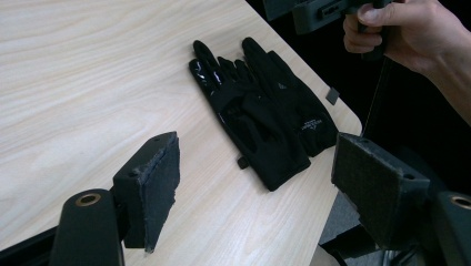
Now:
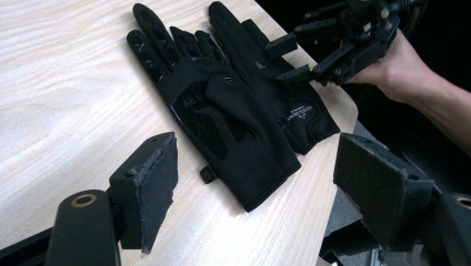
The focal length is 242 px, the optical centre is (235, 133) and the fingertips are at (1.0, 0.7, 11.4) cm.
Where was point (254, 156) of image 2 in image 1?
[276, 153]
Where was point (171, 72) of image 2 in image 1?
[219, 89]
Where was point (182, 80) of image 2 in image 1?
[226, 95]
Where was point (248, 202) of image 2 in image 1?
[271, 184]
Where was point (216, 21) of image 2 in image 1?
[248, 52]
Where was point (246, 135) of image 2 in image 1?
[270, 137]
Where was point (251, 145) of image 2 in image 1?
[274, 145]
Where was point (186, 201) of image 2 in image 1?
[227, 180]
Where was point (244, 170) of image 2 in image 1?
[269, 161]
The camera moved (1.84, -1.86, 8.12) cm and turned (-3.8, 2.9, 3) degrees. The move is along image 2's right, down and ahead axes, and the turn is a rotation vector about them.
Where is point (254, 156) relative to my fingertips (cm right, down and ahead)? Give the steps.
Same point in image 1: (276, 153)
Lens distortion: small
Without the rotation = (276, 153) rotated by (3.8, -2.9, -3) degrees = (264, 135)
Shift in y = 135 - 156 = -21 px
Pixels from centre = 135 - 133 = 2 px
Depth = (focal length · move down - pixels from centre · move ahead) / shift = (242 · (-1.86) - 2 · 8.12) / (-21) = (-450.12 - 16.24) / (-21) = -466.36 / (-21) = 22.2 cm
Right of the camera = (x - centre x) · depth / focal length = (254 - 235) · 22.2 / 242 = 1.7 cm
Down from the camera = (y - centre y) · depth / focal length = (156 - 133) · 22.2 / 242 = 2.1 cm
From the fingertips = (right, down, depth) - fingertips = (1.7, 2.1, 22.2) - (1.0, 0.7, 11.4) = (0.7, 1.4, 10.8) cm
Would closing now pinch that exact spot? no
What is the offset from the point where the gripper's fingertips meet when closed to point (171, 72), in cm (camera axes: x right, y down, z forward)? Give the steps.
Same point in image 1: (219, 89)
Lens distortion: small
Without the rotation = (219, 89) rotated by (3.8, -2.9, -3) degrees = (204, 73)
Shift in x = 204 - 171 = 33 px
Pixels from centre = 204 - 235 = -31 px
Depth = (focal length · move right - pixels from centre · move ahead) / shift = (242 · 1.84 - (-31) · 8.12) / 33 = (445.28 - (-251.72)) / 33 = 697 / 33 = 21.1 cm
Right of the camera = (x - centre x) · depth / focal length = (171 - 235) · 21.1 / 242 = -5.6 cm
Down from the camera = (y - centre y) · depth / focal length = (72 - 133) · 21.1 / 242 = -5.3 cm
From the fingertips = (right, down, depth) - fingertips = (-5.6, -5.3, 21.1) - (1.0, 0.7, 11.4) = (-6.6, -6.0, 9.7) cm
Would closing now pinch that exact spot? no
